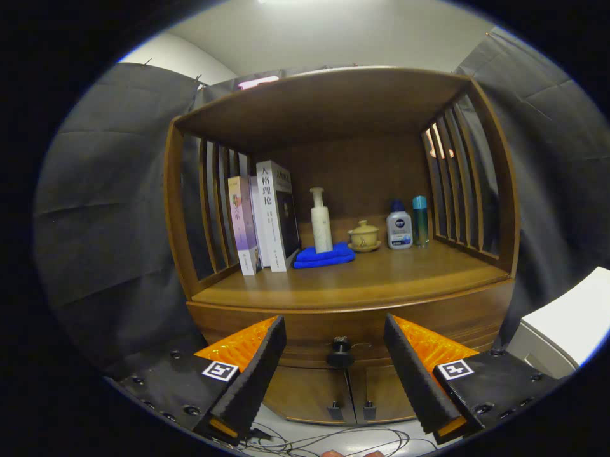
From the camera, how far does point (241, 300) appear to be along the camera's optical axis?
294 mm

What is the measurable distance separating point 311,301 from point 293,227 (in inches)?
11.73

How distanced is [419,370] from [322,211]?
450 millimetres

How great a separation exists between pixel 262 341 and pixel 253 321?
0.641 feet

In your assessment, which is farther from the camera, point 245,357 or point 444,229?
point 444,229

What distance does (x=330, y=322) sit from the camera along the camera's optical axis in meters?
0.244

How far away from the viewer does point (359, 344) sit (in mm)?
237

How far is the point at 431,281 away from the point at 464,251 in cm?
17.5

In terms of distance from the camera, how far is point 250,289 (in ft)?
1.120

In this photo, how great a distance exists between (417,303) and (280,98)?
424mm

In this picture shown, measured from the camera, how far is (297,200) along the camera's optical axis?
603 millimetres

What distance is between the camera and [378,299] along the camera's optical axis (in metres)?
0.240

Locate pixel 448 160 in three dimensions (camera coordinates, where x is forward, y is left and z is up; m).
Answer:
(0.361, -0.312, 0.181)

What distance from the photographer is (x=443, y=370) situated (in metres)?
0.050

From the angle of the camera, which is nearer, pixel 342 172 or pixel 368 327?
pixel 368 327

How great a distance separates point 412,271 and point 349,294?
131 mm

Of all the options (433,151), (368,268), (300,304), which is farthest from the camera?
(433,151)

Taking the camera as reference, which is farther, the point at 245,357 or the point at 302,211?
the point at 302,211

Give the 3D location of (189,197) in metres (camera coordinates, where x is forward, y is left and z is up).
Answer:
(0.871, 0.552, 0.173)

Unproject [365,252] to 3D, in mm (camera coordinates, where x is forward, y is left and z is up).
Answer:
(489, -147, -67)

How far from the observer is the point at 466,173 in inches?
12.26

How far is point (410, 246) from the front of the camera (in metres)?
0.468

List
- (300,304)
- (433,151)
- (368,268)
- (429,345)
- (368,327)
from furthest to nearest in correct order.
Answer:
(433,151) > (368,268) > (300,304) > (368,327) > (429,345)
